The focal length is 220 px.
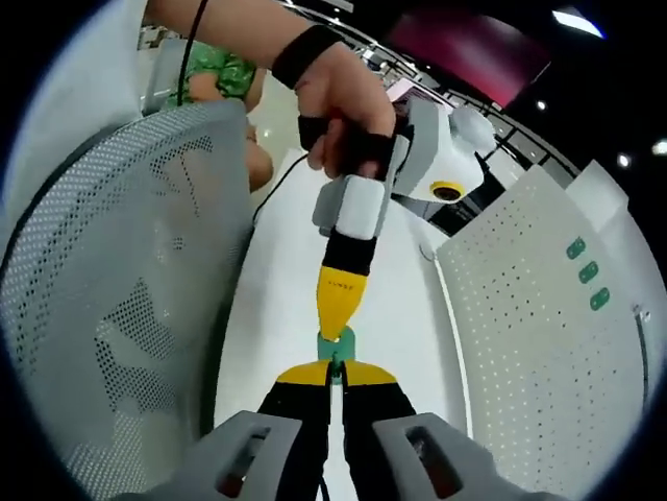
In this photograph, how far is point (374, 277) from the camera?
37.0 centimetres

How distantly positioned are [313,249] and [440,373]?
30.9 cm

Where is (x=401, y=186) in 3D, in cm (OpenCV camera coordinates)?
(5.2, -5.8, 16.5)

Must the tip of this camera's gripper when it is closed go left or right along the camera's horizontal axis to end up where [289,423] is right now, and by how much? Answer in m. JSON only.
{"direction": "left", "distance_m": 0.026}

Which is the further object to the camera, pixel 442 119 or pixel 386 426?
pixel 442 119

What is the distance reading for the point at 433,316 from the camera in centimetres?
40.0

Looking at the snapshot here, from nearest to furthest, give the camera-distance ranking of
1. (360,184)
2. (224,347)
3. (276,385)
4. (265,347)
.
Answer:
(276,385)
(360,184)
(224,347)
(265,347)

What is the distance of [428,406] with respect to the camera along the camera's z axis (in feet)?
0.88

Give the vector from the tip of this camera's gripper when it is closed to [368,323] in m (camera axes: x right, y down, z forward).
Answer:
(0.034, 0.038, 0.179)

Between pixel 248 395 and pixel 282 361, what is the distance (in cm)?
5.5

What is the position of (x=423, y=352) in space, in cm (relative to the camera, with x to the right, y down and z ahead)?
(14.8, 16.0, 33.2)

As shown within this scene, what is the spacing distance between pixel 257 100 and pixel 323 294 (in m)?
1.05

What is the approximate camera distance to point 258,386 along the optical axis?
184mm

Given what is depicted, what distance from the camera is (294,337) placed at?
0.779ft

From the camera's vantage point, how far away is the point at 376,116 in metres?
0.12

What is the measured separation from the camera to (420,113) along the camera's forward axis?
0.385 ft

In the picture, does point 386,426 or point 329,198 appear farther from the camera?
point 329,198

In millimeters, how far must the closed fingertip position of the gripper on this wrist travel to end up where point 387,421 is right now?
73

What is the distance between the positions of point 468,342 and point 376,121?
0.43 meters

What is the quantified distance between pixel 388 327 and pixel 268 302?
18.5cm

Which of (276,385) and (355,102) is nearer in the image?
(276,385)

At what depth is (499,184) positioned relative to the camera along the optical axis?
279.1 cm

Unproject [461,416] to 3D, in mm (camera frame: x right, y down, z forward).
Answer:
(234, 299, 286)

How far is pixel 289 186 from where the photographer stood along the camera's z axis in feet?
1.28

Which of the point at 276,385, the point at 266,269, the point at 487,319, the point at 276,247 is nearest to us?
the point at 276,385

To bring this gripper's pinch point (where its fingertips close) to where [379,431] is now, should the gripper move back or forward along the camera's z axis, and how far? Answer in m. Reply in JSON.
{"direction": "back", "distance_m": 0.079}

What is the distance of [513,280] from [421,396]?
27.4 cm
